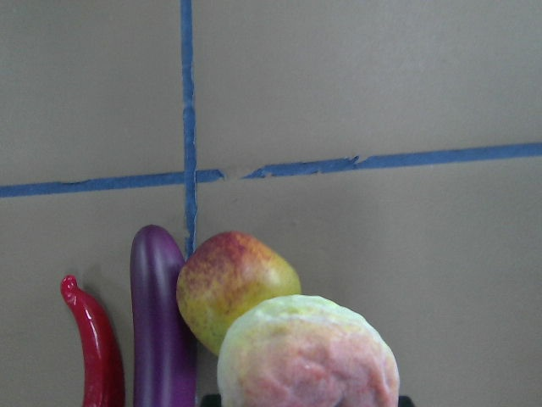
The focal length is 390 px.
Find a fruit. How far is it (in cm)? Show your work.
Pixel: (232, 273)
Edge pixels: (184, 317), (274, 251)
Size in the image = √((274 − 184)² + (317 − 251)²) = 112 px
Actual size ≈ 6.8 cm
Depth = focal length × actual size ÷ size in the image = 390 × 6.8 ÷ 112 = 23.7 cm
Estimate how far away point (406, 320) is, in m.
0.281
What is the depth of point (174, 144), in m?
0.321
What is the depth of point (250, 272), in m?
0.231
